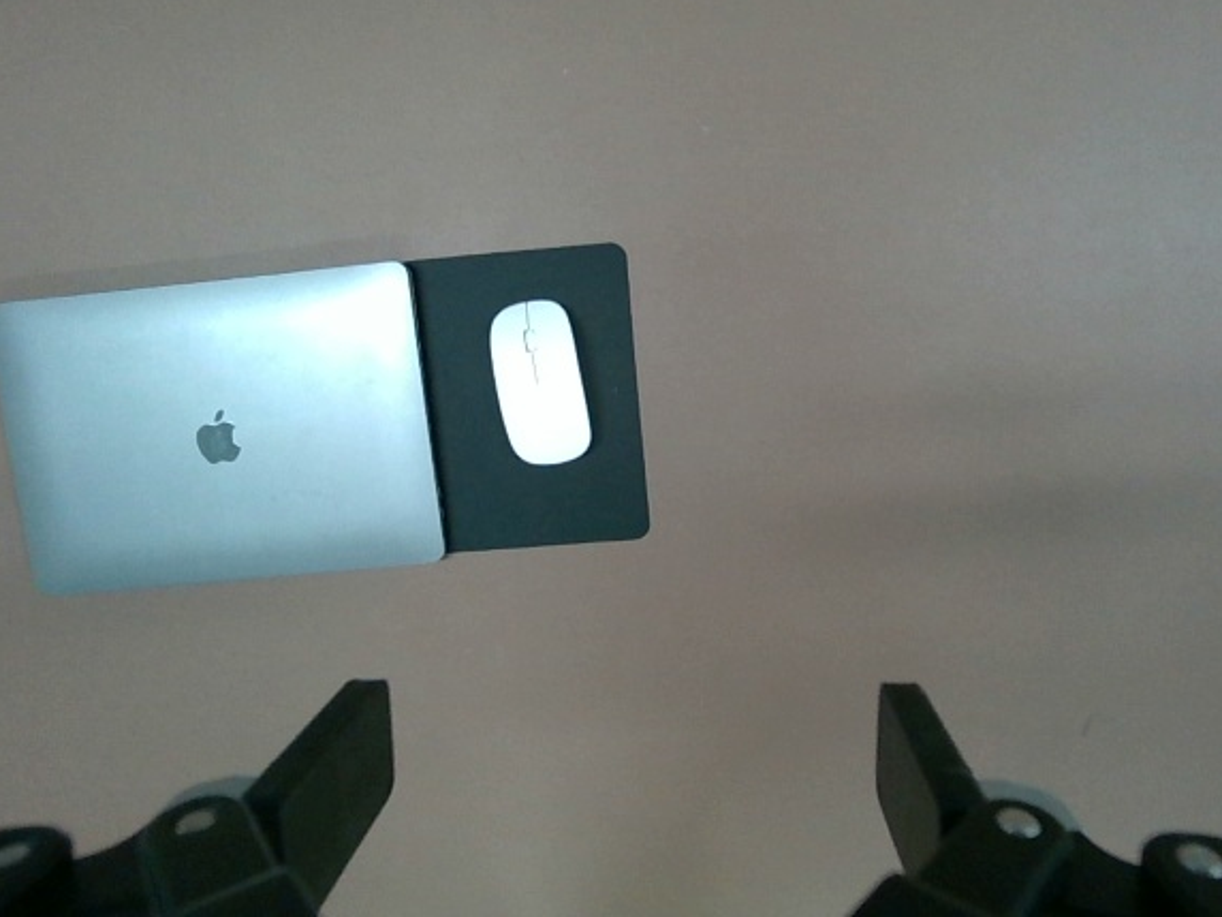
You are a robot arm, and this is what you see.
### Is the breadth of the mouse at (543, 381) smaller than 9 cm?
Yes

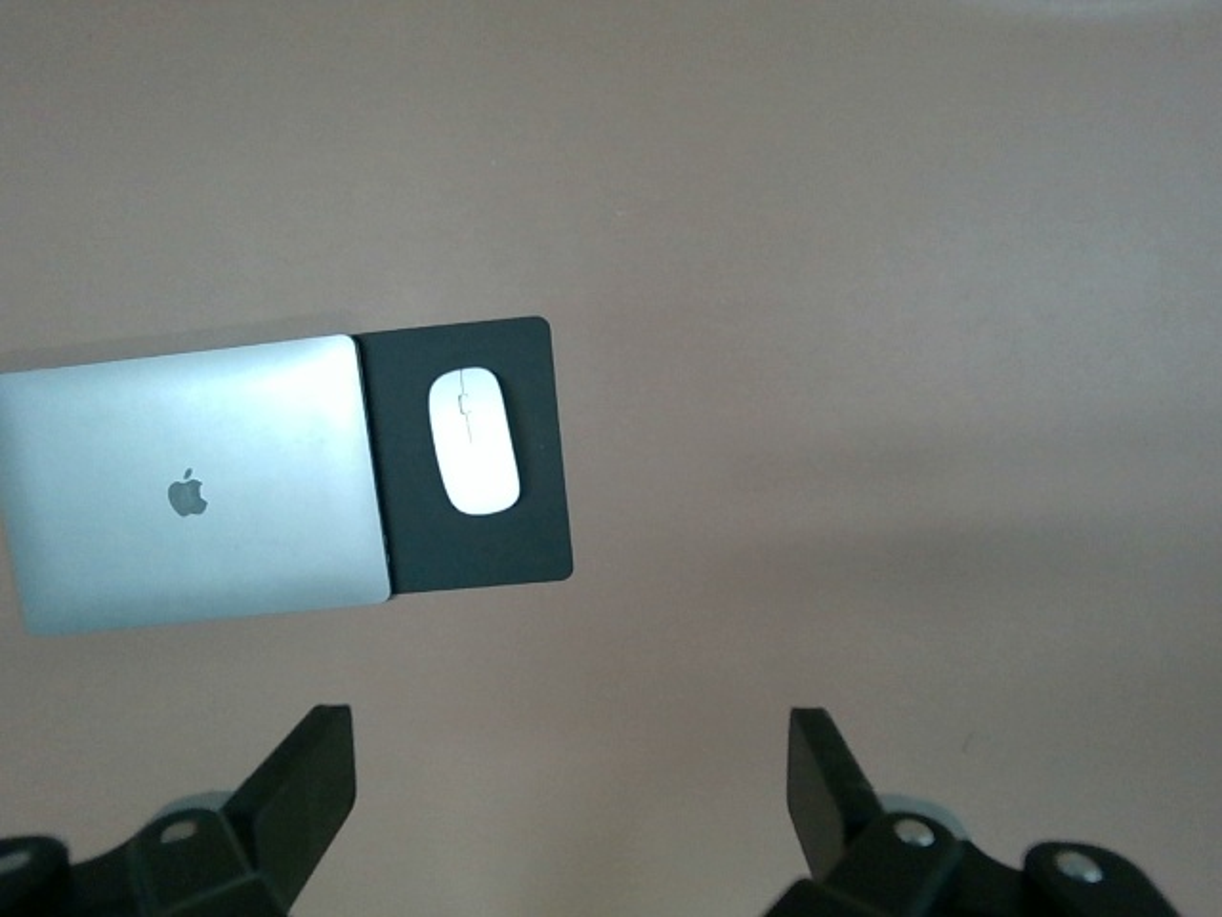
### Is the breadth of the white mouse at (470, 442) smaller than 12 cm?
Yes

